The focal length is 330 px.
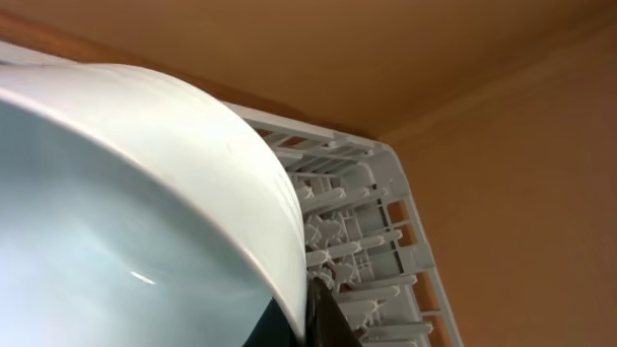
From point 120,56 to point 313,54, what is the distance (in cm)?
18.9

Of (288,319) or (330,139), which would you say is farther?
(330,139)

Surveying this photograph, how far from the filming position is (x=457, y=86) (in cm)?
54.5

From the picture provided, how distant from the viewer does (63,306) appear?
121 mm

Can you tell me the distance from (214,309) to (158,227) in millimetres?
41

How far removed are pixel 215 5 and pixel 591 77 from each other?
55.2 centimetres

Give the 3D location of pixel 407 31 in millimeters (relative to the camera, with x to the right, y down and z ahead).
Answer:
(111, -160, 371)

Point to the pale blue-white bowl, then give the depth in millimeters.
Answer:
(133, 223), 136 millimeters

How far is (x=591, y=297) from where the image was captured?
484 millimetres

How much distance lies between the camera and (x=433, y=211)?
0.61 meters

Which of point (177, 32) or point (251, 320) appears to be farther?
point (177, 32)

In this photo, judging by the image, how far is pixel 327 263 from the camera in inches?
14.85

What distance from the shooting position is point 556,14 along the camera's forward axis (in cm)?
43.1

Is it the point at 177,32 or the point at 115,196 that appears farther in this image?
the point at 177,32

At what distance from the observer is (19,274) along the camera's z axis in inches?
4.47

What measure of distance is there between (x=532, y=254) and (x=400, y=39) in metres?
0.41

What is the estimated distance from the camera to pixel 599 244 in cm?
48.4

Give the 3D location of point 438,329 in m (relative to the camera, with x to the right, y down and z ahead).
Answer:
(0.163, 0.195, 0.412)
